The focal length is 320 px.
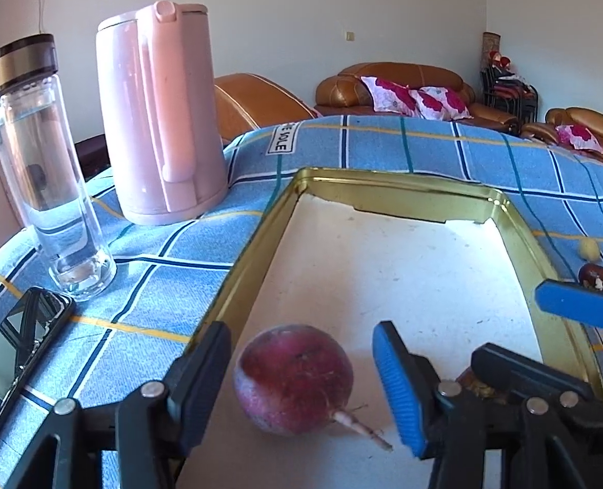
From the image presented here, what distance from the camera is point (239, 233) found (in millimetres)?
282

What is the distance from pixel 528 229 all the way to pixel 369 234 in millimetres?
136

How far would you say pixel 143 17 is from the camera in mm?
174

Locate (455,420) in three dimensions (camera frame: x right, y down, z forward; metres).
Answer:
(0.038, 0.043, 0.062)

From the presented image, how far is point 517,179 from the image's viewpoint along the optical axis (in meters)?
0.33

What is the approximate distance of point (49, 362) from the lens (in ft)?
0.53

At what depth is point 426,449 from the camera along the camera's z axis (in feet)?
0.20

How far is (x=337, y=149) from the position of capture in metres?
0.37

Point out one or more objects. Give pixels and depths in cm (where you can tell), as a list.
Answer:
- blue checked cloth (146, 288): 22.8 cm
- gold-rimmed tray (253, 257): 19.6 cm
- round red-purple fruit (292, 381): 10.4 cm
- pink kettle (161, 113): 21.3 cm
- phone (10, 359)
- clear bottle (41, 164)

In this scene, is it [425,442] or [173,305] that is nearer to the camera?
[425,442]

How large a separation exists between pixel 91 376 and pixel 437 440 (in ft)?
0.65

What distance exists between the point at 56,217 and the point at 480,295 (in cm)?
32.7

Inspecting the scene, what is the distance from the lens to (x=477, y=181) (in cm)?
33.6

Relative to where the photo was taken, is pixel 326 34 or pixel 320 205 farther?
pixel 326 34

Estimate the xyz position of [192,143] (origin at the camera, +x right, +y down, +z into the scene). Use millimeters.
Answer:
(-91, -85, 240)

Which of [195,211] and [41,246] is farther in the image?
[195,211]

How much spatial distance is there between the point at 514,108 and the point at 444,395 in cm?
412.5

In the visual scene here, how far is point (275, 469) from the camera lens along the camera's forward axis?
4.55 inches
